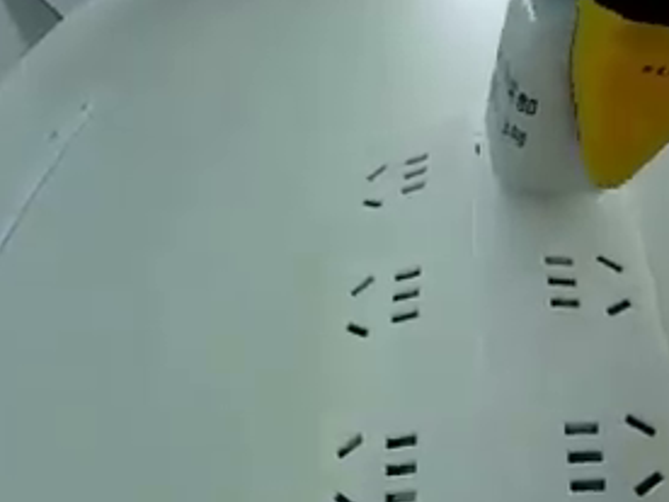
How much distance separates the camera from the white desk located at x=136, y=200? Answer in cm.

~26.7cm

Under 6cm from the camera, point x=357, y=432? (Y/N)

N

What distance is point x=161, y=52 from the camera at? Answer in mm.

~416mm

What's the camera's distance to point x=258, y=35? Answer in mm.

~353mm

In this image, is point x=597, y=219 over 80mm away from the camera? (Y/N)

Y

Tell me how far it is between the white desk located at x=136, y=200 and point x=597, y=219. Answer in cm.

~22.9cm

